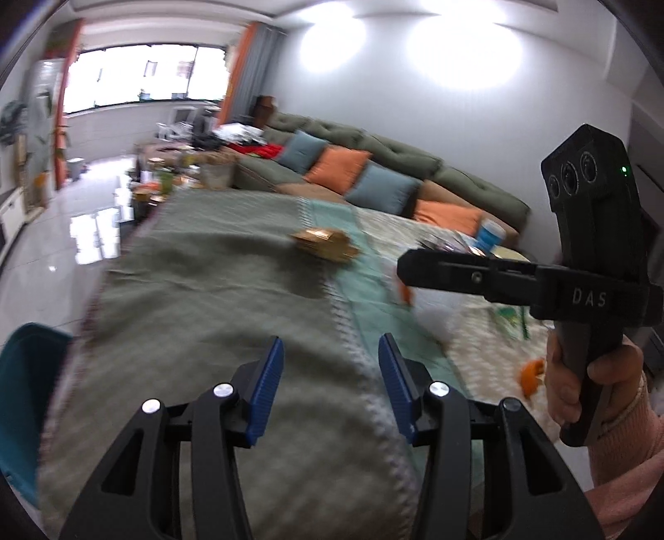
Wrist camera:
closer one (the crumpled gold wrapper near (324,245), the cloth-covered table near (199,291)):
cloth-covered table
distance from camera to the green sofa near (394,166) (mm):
1694
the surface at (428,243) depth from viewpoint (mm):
442
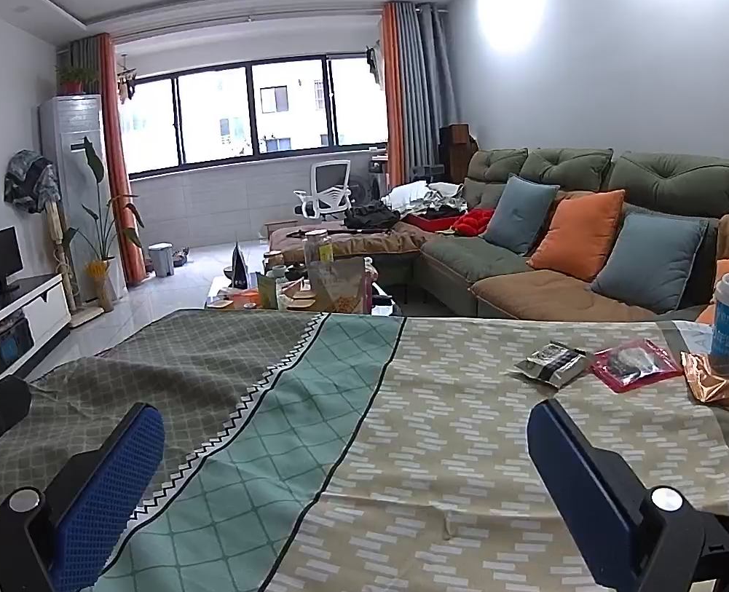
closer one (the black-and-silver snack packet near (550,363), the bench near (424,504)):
bench
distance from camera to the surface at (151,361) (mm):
404
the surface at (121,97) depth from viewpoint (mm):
3924
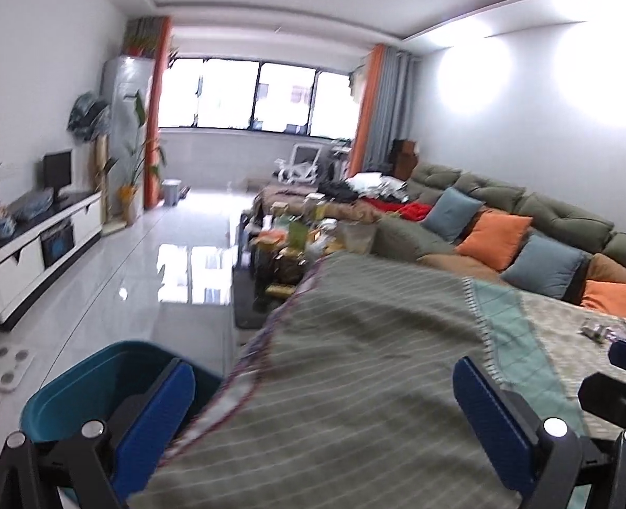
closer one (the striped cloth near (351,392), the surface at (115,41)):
striped cloth near (351,392)
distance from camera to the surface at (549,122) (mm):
1699
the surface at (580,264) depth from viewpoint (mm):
1205
